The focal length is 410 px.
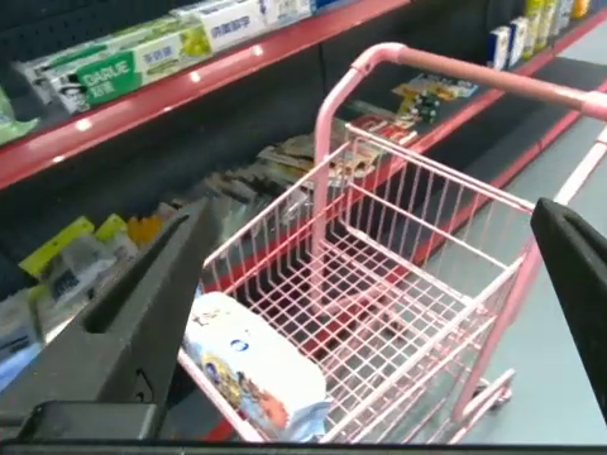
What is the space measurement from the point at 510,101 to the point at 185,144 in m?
1.305

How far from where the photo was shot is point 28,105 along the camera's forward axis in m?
0.605

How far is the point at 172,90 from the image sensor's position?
0.639 m

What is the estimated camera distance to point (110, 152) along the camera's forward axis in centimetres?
91.4

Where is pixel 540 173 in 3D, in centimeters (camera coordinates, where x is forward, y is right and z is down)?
(165.4, 96.4, -22.0)

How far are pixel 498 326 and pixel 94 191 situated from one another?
83.4cm

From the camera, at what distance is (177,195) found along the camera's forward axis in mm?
1028

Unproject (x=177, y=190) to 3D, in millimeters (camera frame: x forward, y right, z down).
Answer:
(1042, -305, -90)

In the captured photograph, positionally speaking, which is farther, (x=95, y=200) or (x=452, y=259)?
(x=452, y=259)

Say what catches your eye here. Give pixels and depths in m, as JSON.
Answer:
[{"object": "soft pack", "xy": [252, 367], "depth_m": 0.507}, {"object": "cart", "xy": [493, 80], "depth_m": 0.586}]

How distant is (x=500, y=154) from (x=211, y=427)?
123.4cm

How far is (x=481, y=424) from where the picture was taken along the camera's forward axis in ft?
3.512

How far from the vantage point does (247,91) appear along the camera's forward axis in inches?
40.39

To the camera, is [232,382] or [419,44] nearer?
[232,382]

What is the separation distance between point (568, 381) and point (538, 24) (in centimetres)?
110.1

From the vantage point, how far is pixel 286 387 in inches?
18.95

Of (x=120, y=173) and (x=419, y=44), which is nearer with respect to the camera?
(x=120, y=173)

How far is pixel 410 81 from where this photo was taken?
4.203 ft
